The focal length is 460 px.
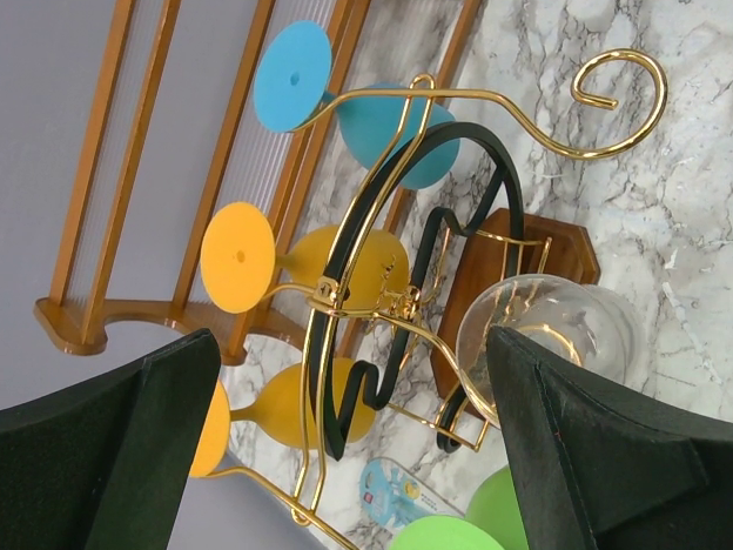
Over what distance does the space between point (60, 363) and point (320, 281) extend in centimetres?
54.4

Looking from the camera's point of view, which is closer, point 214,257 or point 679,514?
point 679,514

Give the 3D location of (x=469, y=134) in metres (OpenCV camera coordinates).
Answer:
(0.069, -0.094, 0.306)

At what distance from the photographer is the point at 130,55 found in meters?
0.421

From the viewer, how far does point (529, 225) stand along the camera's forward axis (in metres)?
0.456

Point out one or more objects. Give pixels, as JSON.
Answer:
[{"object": "blue glass", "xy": [291, 75]}, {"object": "wine glass rack", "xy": [398, 302]}, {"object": "clear wine glass", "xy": [542, 334]}]

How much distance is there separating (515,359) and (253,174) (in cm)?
44.7

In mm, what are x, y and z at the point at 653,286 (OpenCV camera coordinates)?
(252, 10, 396)

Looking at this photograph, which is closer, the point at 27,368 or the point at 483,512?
the point at 483,512

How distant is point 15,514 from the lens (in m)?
0.065

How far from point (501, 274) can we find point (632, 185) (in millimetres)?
142

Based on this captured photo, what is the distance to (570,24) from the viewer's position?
457 millimetres

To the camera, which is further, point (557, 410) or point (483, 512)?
point (483, 512)

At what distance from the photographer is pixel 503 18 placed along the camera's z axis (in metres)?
0.503

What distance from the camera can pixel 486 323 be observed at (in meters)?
0.202

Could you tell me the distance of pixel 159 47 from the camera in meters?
0.369

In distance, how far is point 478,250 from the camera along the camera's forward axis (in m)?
0.490

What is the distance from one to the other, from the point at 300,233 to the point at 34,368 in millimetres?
385
